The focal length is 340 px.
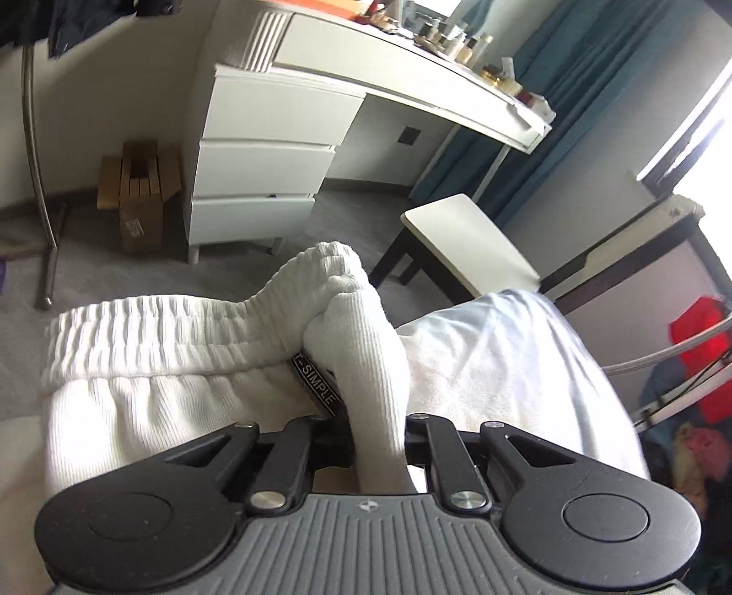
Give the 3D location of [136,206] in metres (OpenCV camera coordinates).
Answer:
(-0.652, -0.318, 0.755)

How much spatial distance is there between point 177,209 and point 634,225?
1403 mm

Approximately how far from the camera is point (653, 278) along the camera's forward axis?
95.2 cm

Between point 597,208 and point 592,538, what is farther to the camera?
point 597,208

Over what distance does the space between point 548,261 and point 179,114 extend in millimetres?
1544

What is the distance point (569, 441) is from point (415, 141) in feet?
4.794

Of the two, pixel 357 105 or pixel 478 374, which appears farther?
pixel 357 105

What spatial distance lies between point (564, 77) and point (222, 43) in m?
1.272

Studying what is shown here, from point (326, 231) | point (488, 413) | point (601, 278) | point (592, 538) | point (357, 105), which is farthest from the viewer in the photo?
point (326, 231)

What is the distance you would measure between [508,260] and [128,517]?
1.012 metres

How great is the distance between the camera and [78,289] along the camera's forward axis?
2.393 ft

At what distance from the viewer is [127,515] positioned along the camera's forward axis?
0.046m

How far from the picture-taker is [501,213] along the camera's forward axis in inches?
55.07

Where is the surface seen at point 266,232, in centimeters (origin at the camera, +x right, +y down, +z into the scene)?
(-31.1, -26.6, 98.6)

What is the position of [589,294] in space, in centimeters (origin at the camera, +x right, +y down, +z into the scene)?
(46.0, -5.5, 60.7)

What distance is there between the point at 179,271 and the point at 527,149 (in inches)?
52.22

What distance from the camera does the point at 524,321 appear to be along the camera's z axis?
0.354 meters

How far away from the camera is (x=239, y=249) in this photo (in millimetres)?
1075

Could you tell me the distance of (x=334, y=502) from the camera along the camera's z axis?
6.1cm

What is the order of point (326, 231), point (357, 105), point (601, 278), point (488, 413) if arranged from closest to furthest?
point (488, 413) → point (601, 278) → point (357, 105) → point (326, 231)

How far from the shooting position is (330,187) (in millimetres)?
1427

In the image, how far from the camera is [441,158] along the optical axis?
1.466 meters

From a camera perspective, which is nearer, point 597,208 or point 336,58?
point 336,58
